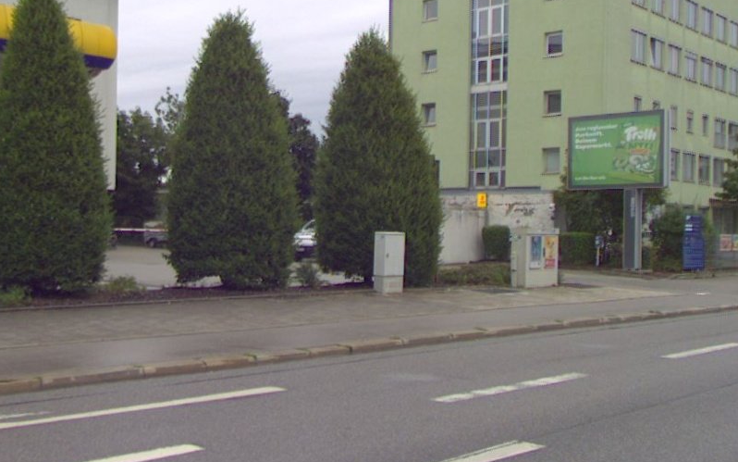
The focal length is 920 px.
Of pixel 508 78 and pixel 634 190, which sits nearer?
pixel 634 190

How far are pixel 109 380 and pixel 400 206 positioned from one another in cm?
1365

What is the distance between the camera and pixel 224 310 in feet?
52.0

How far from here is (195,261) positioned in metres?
18.8

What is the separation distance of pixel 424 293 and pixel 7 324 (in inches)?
443

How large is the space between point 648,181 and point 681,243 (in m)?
3.53

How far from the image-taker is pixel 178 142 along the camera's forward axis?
19.5m

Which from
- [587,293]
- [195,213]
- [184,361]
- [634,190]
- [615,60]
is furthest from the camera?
[615,60]

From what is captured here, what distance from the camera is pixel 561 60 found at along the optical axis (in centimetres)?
5612

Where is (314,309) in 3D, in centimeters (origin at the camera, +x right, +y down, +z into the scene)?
(-102, 138, 1687)

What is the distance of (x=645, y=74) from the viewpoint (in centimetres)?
5867

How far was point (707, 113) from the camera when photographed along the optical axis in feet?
218

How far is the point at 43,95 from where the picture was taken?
49.7 feet

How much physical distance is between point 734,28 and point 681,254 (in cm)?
3771

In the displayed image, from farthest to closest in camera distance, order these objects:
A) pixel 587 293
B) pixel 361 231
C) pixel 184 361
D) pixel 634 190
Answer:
pixel 634 190 > pixel 587 293 > pixel 361 231 > pixel 184 361

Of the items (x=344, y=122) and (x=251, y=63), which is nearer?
(x=251, y=63)

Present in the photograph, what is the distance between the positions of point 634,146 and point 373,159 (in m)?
17.3

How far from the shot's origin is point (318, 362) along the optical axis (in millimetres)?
11488

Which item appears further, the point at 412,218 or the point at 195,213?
the point at 412,218

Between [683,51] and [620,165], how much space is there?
98.4ft

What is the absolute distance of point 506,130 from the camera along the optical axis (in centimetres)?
6271

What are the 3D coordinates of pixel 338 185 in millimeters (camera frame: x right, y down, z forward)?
(-784, -1066, 22746)

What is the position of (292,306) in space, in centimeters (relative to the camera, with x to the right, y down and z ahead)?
(-143, 135, 1705)
